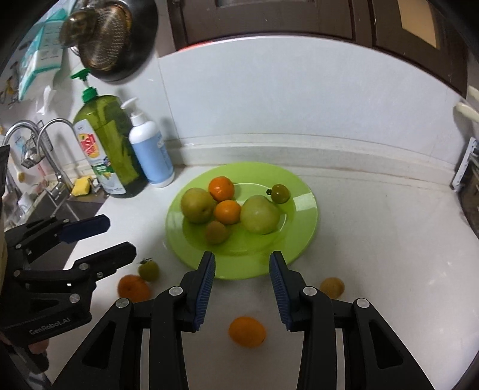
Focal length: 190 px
Query: Which has the larger distance to the camera, the green apple at <260, 215> or the white-blue pump bottle at <147, 142>?
Result: The white-blue pump bottle
Query: How much distance lies between the green soap bottle at <104, 126> and the green apple at <260, 215>, point to point?
Result: 30.7 centimetres
Query: Planning a pinch grasp on the green apple at <260, 215>: how wide is it?
Result: 4.9 centimetres
